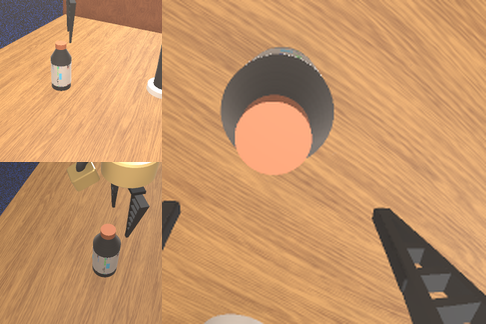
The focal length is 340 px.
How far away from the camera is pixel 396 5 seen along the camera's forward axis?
24.1cm

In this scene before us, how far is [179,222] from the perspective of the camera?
0.969 ft

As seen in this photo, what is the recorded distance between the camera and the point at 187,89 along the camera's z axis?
25.0 centimetres

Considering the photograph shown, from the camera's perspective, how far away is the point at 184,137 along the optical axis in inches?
10.43

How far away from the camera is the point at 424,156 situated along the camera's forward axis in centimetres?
29.2

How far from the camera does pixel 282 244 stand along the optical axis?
1.028ft
